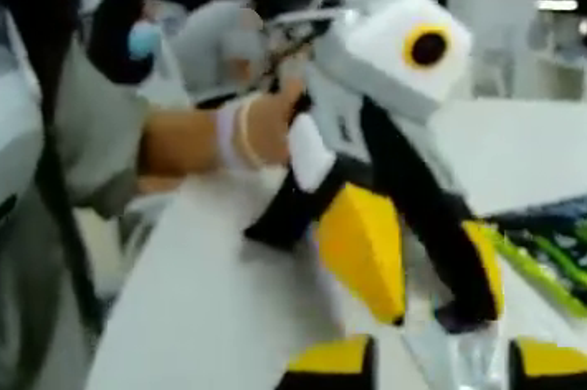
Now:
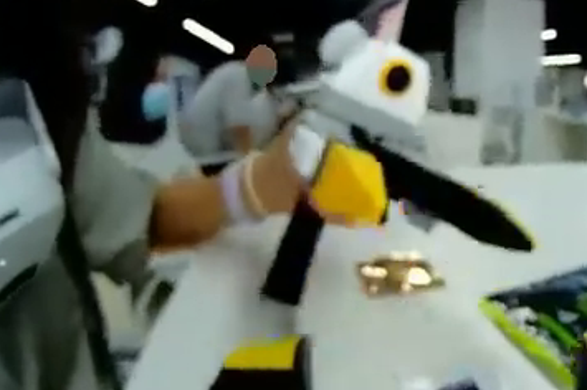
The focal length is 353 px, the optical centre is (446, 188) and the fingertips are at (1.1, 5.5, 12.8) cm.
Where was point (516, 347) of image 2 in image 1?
[514, 269]
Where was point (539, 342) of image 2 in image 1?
[538, 264]
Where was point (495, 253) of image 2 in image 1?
[489, 179]
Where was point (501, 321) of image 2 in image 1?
[498, 242]
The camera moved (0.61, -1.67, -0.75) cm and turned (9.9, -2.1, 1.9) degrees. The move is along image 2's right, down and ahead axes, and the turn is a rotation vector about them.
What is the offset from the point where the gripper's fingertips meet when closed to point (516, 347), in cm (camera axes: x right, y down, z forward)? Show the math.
Match in image 1: (514, 269)
Lens distortion: too large to triangulate
Depth ≈ 19.2 cm
Right of the camera ≈ 4.2 cm
Down from the camera ≈ 9.5 cm
From the fingertips = (right, down, depth) - fingertips = (4.2, 9.5, 19.2) - (1.1, 5.5, 12.8) = (3.1, 4.0, 6.4) cm
If I closed now, would that point be between the fingertips? no
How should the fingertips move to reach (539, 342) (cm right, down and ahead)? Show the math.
Match in image 1: (538, 264)
Lens distortion: too large to triangulate
Depth ≈ 19.2 cm
Right of the camera ≈ 5.6 cm
Down from the camera ≈ 9.3 cm
From the fingertips = (right, down, depth) - fingertips = (5.6, 9.3, 19.2) - (1.1, 5.5, 12.8) = (4.5, 3.8, 6.4) cm
If I closed now, would that point be between the fingertips? no
